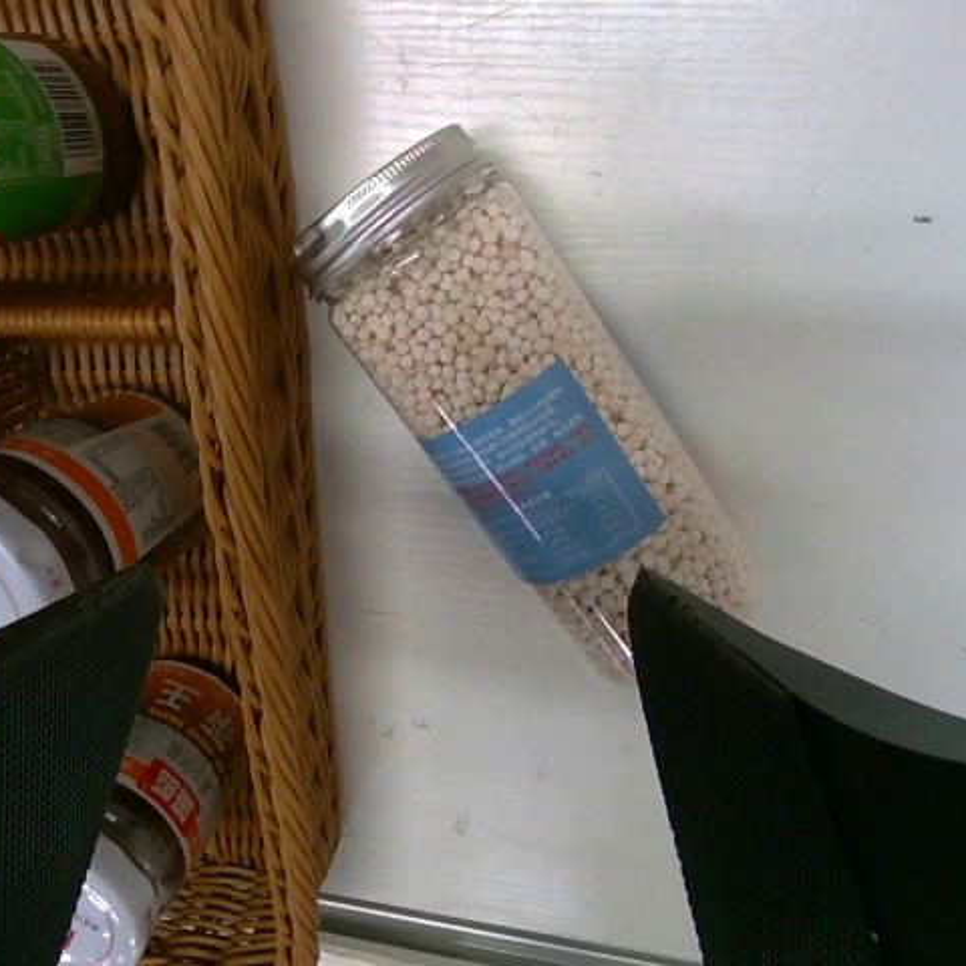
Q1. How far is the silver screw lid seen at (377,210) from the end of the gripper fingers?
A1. Approx. 3.5 inches

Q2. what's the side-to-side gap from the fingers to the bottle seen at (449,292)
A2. Right 0.5 inches

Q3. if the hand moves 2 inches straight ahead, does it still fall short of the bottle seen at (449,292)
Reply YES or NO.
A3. YES

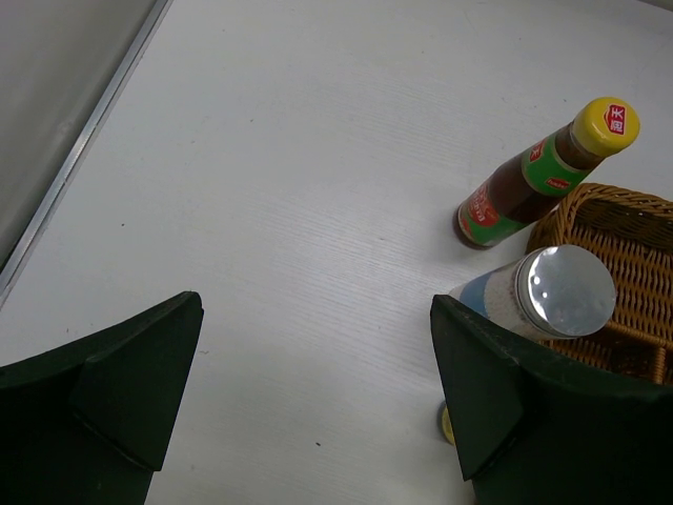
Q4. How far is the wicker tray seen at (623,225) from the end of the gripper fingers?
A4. Approx. 15.1 inches

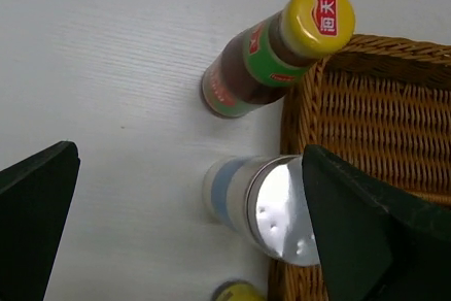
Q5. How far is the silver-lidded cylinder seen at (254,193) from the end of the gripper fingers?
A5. Approx. 3.0 inches

